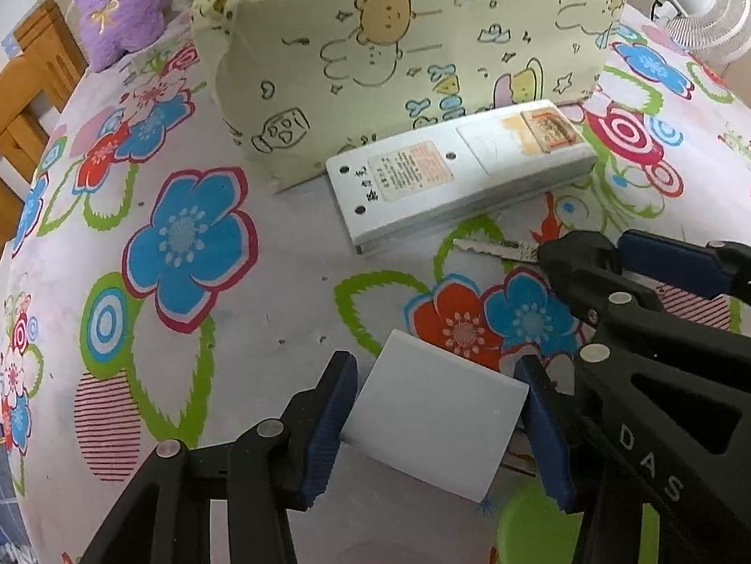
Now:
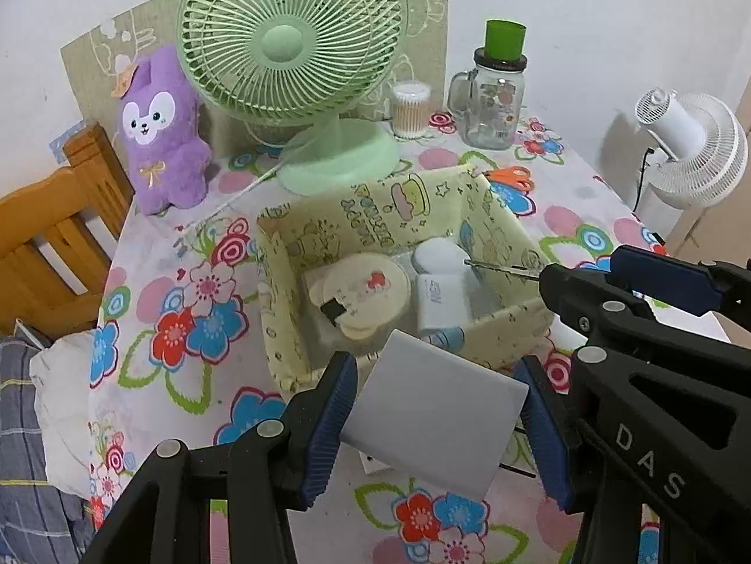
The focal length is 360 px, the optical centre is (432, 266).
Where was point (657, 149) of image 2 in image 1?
[665, 2]
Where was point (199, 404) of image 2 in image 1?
[116, 216]
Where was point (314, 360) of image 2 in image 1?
[276, 105]
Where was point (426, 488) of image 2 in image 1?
[466, 274]
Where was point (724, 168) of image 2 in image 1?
[736, 29]
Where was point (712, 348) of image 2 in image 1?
on the gripper
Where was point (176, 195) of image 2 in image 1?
[129, 34]
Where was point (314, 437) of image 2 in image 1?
on the gripper
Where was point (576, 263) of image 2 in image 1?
[610, 42]
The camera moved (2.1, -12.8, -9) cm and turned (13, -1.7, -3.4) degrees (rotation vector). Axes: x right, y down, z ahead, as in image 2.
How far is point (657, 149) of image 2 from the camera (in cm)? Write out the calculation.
Same point in image 1: (665, 2)
Lens distortion: too large to triangulate
Depth ≈ 62.8 cm
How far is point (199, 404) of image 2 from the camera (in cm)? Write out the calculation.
Same point in image 1: (116, 216)
Lens distortion: too large to triangulate
Depth ≈ 25.3 cm
